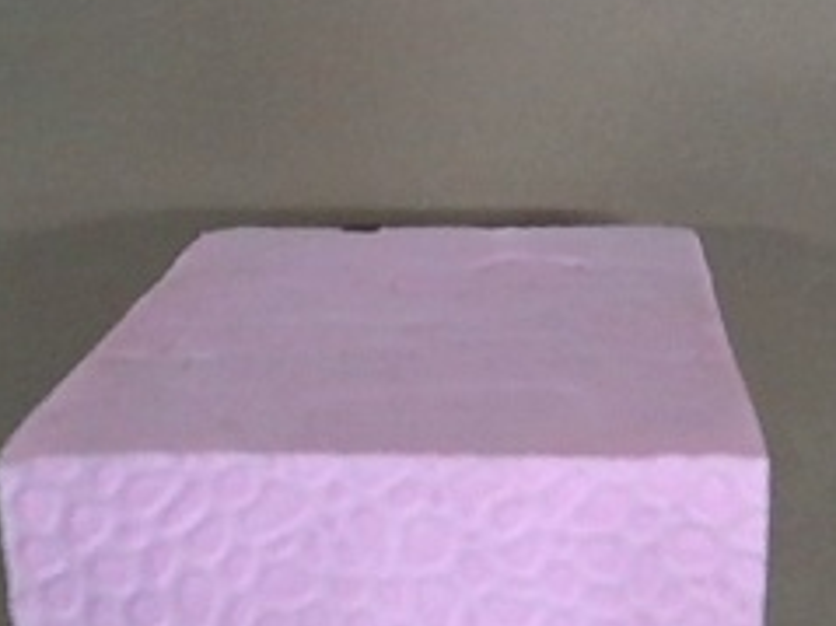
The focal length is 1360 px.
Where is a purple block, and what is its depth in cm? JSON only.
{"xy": [390, 519], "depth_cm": 10.1}
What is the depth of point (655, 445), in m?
0.10
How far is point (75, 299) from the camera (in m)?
0.18
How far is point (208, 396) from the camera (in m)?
0.11
